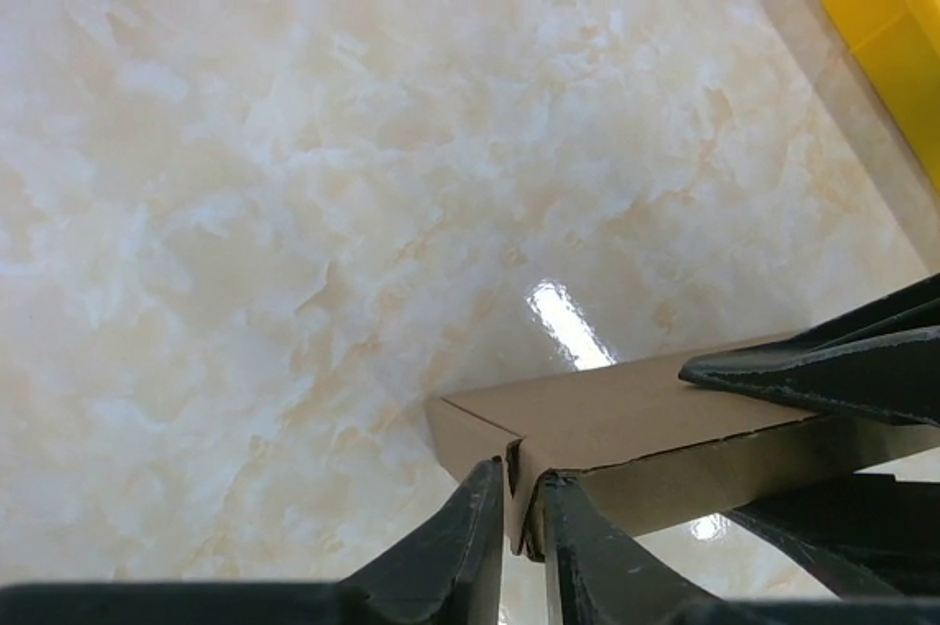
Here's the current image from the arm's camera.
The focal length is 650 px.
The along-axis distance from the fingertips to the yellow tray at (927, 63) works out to 23.9 cm.
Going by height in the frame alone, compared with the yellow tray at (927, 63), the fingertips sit lower.
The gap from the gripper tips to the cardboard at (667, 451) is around 3.5 cm.
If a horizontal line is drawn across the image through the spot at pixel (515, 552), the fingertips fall above it.
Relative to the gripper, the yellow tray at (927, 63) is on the right.
